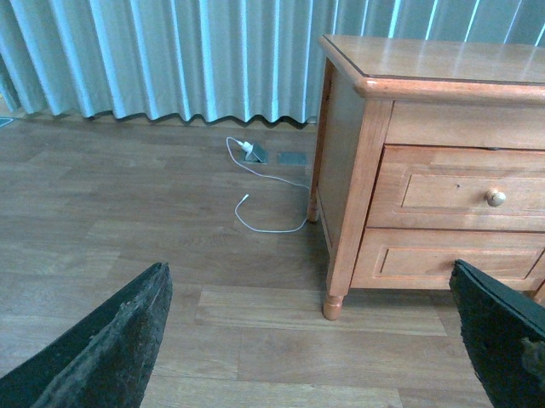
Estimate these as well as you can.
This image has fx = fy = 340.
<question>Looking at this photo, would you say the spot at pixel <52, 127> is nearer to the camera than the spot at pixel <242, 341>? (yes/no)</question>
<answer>no</answer>
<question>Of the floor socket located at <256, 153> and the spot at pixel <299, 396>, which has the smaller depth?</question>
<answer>the spot at pixel <299, 396></answer>
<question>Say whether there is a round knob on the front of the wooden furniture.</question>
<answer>Yes, there is.</answer>
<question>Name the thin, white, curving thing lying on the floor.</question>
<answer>A cable.</answer>
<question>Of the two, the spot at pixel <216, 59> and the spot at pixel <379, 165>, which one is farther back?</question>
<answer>the spot at pixel <216, 59></answer>
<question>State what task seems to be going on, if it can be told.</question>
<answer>Unclear; possibly handling the charging cable.</answer>
